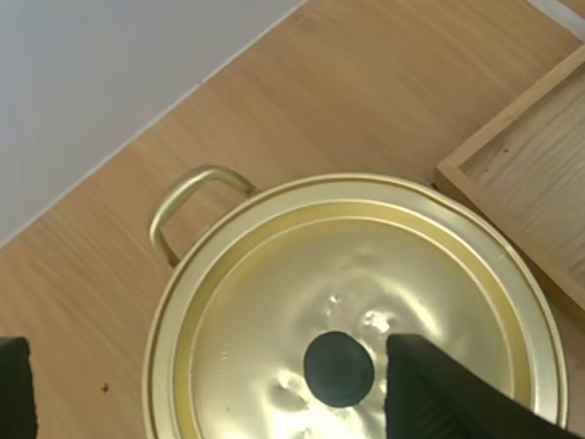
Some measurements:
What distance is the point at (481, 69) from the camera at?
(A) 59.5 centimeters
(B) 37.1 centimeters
(B)
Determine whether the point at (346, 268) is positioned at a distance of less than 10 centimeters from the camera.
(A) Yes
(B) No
(B)
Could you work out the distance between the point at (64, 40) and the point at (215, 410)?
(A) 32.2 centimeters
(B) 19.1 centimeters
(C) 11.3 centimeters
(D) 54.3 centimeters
(B)
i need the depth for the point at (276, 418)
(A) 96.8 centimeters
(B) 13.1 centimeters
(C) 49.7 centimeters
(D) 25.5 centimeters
(D)
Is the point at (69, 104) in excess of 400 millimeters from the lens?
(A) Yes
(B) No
(B)
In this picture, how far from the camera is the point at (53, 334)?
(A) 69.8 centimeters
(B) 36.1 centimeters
(B)
